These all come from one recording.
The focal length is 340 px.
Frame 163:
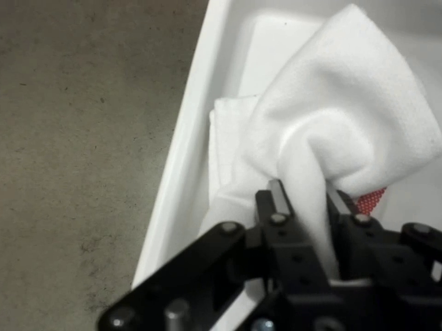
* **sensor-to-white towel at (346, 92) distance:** 14.8 centimetres
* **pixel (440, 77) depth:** 18.7 centimetres
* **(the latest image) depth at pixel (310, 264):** 9.5 centimetres
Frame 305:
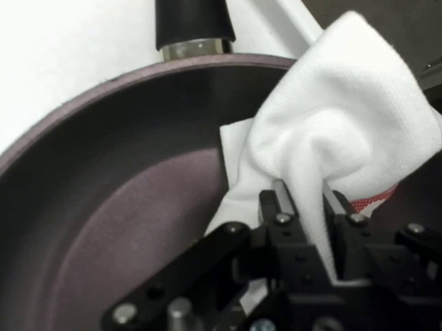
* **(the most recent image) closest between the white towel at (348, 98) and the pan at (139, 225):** the white towel
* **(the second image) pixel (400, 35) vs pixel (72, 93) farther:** pixel (400, 35)
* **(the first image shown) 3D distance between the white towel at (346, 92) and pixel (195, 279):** 10.5 centimetres
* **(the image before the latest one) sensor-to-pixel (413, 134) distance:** 13.8 centimetres
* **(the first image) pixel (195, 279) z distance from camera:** 9.4 centimetres
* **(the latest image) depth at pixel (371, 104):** 14.5 centimetres
